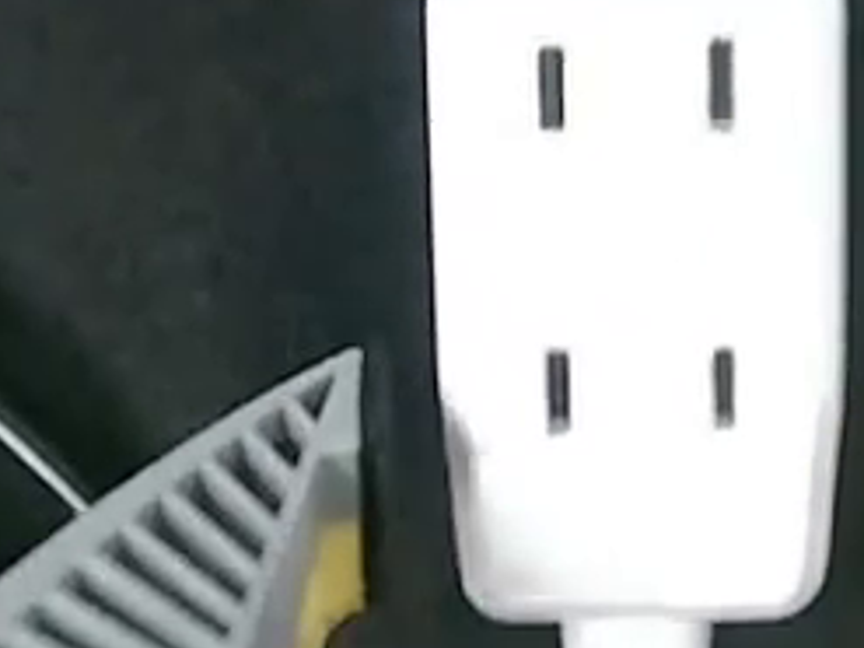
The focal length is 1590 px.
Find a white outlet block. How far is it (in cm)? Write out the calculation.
Location: (638, 260)
Edges: (435, 311), (841, 311)
Apparent size = 841 - 435 = 406 px
Real size: about 3.1 cm
Depth = focal length * real size / apparent size = 1590 * 3.1 / 406 = 12.1 cm
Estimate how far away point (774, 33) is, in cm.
12.0
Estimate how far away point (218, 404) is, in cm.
13.7
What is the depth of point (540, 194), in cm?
12.0
